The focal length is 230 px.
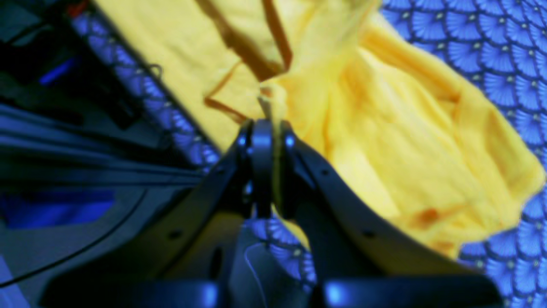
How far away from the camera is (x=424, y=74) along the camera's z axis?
177 mm

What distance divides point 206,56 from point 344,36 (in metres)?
0.112

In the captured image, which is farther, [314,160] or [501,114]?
[501,114]

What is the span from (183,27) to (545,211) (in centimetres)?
32.5

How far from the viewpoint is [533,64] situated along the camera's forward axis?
18.6cm

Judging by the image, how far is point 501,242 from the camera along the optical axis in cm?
17.2

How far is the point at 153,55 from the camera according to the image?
0.199 m

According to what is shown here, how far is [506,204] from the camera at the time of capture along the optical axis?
0.164m

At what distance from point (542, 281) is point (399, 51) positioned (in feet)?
0.654

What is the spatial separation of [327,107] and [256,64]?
7.1 cm

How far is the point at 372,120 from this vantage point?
165 mm

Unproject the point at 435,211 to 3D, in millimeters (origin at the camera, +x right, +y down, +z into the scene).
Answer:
(105, 37, 152)

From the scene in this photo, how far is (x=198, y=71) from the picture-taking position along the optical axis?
0.642 ft

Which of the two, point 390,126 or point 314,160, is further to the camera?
point 390,126

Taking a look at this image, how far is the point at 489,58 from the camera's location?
189 mm

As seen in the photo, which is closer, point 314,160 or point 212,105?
point 314,160

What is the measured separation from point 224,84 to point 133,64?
8.6 centimetres

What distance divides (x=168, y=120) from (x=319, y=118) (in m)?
0.122

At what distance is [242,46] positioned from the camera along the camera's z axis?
7.75 inches

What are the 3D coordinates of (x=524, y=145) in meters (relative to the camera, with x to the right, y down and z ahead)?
(0.179, -0.007, 0.165)

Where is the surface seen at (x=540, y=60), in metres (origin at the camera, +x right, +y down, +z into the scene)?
(0.218, -0.077, 0.186)
